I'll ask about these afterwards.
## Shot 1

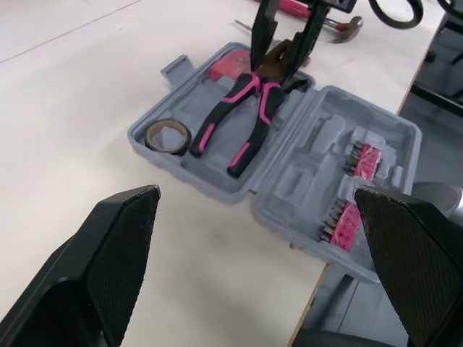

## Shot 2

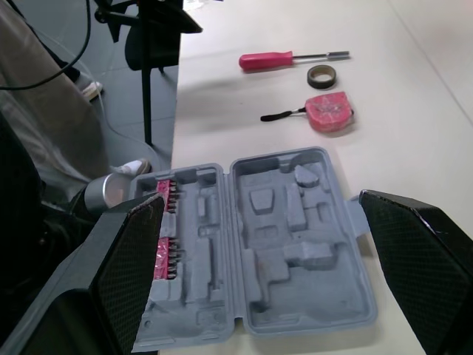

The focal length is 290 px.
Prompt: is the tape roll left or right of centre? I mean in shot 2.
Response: right

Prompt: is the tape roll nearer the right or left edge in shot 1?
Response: left

